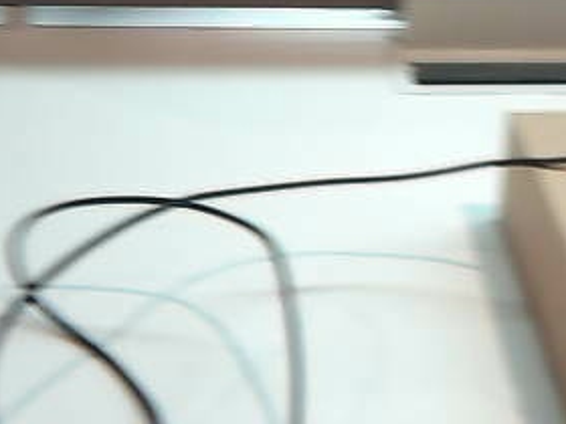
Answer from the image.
- Please report the distance between the lens and the point at (510, 223). Report lengths in inches.
- approx. 18.2 inches
- Could you estimate how far the point at (461, 118) is from the camera (inches)?
- approx. 24.7 inches
- What depth would a depth sensor at the camera report for the point at (73, 237) (inches)?
- approx. 19.6 inches
- Which is farther out, the point at (237, 51) or the point at (443, 156)?
- the point at (237, 51)
